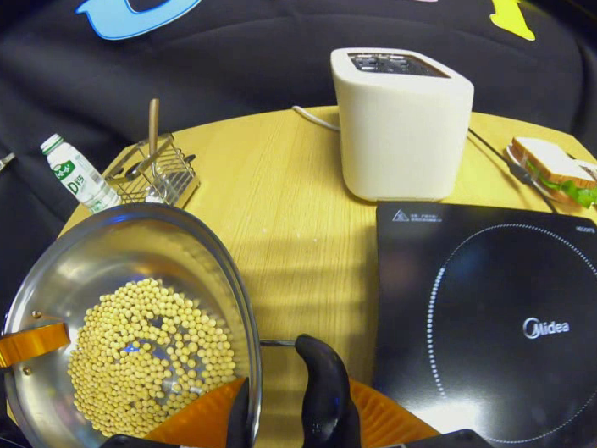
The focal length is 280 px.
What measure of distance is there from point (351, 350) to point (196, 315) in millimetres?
131

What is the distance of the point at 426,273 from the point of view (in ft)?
0.621

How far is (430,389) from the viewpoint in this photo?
0.421 ft

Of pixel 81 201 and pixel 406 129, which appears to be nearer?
pixel 406 129

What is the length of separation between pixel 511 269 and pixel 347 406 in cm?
18.1

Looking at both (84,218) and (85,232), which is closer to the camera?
(85,232)

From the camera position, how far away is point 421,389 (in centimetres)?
13.0

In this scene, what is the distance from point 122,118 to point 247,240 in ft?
2.074

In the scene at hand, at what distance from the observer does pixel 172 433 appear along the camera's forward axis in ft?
0.211

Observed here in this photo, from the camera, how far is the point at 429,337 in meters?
0.155

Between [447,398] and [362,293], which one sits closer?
[447,398]

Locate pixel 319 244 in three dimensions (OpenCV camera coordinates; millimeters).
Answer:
(22, 24, 287)

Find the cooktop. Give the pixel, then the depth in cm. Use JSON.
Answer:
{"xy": [507, 323], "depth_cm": 14.4}

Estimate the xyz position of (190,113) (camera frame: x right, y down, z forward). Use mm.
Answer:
(-274, -339, 623)

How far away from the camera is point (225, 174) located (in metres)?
0.411

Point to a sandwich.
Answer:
(558, 172)

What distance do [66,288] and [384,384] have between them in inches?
11.78

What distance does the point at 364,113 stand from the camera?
0.721 feet

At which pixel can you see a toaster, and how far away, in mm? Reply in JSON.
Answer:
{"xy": [401, 128], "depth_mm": 222}

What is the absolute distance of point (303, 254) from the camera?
0.281 meters
